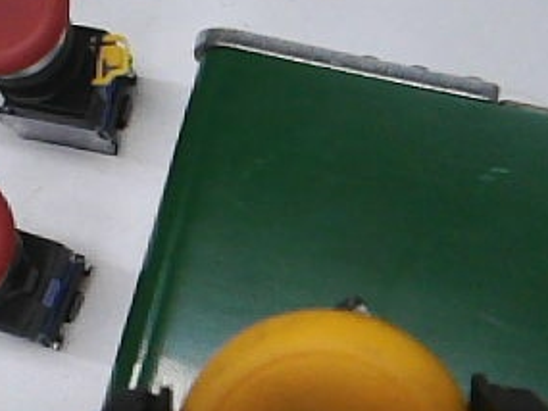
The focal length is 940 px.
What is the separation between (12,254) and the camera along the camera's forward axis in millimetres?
235

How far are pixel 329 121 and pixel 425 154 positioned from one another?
1.02 inches

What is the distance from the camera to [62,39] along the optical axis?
256 mm

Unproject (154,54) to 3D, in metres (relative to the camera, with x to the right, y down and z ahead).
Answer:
(-0.040, -0.051, 0.325)

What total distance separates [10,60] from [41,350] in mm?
98

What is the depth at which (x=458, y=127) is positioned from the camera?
238 mm

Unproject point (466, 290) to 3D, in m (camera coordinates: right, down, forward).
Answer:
(0.047, 0.021, 0.227)

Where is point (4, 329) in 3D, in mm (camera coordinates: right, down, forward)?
(-75, 35, 268)

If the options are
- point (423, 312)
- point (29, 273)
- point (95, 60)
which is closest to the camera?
point (423, 312)

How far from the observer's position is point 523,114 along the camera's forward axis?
0.238 m

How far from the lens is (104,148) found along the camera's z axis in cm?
31.0

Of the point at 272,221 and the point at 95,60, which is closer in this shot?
the point at 272,221

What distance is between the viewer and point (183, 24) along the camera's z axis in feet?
1.075

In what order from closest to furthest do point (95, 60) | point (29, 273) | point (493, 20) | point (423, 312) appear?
point (423, 312) → point (29, 273) → point (95, 60) → point (493, 20)

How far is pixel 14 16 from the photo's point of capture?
0.812 ft

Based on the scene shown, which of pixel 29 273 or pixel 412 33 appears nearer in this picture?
pixel 29 273

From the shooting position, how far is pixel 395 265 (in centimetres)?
23.0

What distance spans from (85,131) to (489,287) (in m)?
0.137

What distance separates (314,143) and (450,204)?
38mm

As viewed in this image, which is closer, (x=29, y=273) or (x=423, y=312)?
(x=423, y=312)

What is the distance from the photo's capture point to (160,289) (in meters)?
0.233

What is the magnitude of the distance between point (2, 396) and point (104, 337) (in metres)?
0.035

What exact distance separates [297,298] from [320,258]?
12 millimetres
